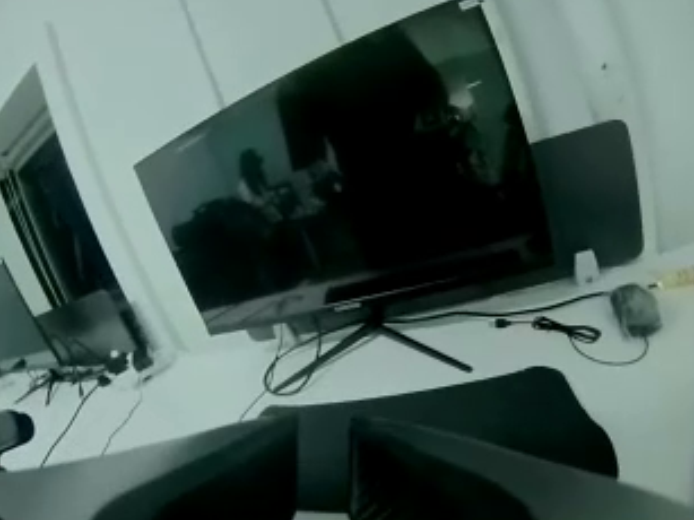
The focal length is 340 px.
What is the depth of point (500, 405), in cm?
36.5
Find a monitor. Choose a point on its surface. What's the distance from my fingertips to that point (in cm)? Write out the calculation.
Where the fingertips would meet: at (306, 416), depth ≈ 10.7 cm
Monitor: at (374, 182), depth ≈ 46.1 cm
Forward = object depth − fingertip depth = 46.1 − 10.7 = 35.4 cm
Right of the fingertips ≈ 7.0 cm
Down from the fingertips ≈ -15.4 cm
Straight-line distance = √(forward² + right² + down²) = √(35.4² + 7.0² + (-15.4)²) = 39.2 cm
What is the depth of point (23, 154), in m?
1.234
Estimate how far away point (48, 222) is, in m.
1.375
